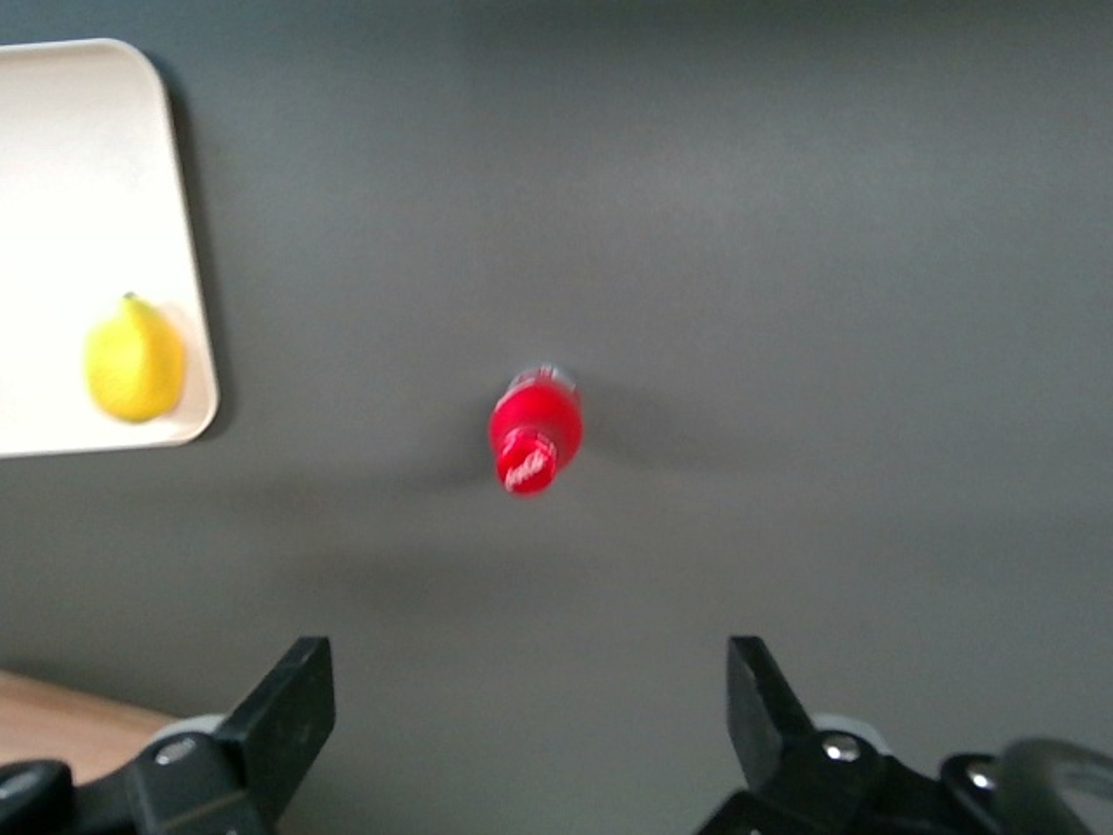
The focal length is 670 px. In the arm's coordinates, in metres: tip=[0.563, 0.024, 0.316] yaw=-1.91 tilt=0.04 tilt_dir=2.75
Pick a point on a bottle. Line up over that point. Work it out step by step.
Bottle: pixel (534, 430)
Spot straight below the gripper: (546, 468)
Offset right in the picture ≈ -0.007 m
Offset up in the picture ≈ 0.016 m
Picture right, in the arm's axes = (cos(yaw), sin(yaw)) = (cos(-1.91), sin(-1.91)) = (-0.333, -0.943)
Picture up, in the arm's axes = (-sin(yaw), cos(yaw)) = (0.943, -0.333)
Move = offset right * picture right + offset up * picture up = -0.007 * (-0.333, -0.943) + 0.016 * (0.943, -0.333) = (0.017, 0.001) m
Goal = tip + move = (0.563, 0.024) + (0.017, 0.001) = (0.580, 0.025) m
Length of the move = sqrt(0.017^2 + 0.001^2) = 0.017 m
Lined up already (within 0.02 m)? 0.017 < 0.02, so yes
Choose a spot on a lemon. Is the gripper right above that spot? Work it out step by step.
Lemon: pixel (133, 352)
Spot straight below the gripper: (546, 468)
Offset right in the picture ≈ -0.260 m
Offset up in the picture ≈ 0.057 m
Picture right, in the arm's axes = (cos(yaw), sin(yaw)) = (cos(-1.91), sin(-1.91)) = (-0.333, -0.943)
Picture up, in the arm's axes = (-sin(yaw), cos(yaw)) = (0.943, -0.333)
Move = offset right * picture right + offset up * picture up = -0.260 * (-0.333, -0.943) + 0.057 * (0.943, -0.333) = (0.140, 0.226) m
Goal = tip + move = (0.563, 0.024) + (0.140, 0.226) = (0.703, 0.250) m
Length of the move = sqrt(0.140^2 + 0.226^2) = 0.266 m
Lined up (within 0.02 m)? 0.266 >= 0.02, so no
